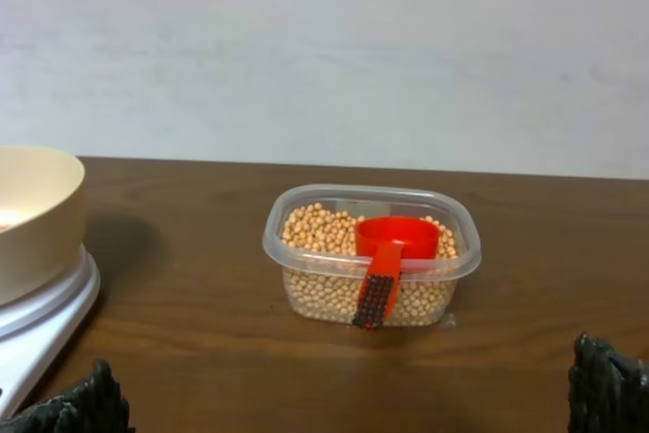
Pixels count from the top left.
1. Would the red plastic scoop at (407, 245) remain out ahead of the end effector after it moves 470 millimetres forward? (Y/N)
N
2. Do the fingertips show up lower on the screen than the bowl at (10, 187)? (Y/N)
Y.
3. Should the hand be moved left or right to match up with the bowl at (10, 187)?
Confirmed: left.
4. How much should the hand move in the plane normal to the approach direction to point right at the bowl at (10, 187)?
Aligning the claw with the bowl at (10, 187) in the gripper's own frame takes 10.7 inches left and 1.9 inches down.
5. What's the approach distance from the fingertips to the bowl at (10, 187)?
About 11.1 inches, forward only.
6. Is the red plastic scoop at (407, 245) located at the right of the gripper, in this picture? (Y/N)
Y
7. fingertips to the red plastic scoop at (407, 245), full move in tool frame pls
It's 2.0 inches right, 2.8 inches down and 8.7 inches forward.
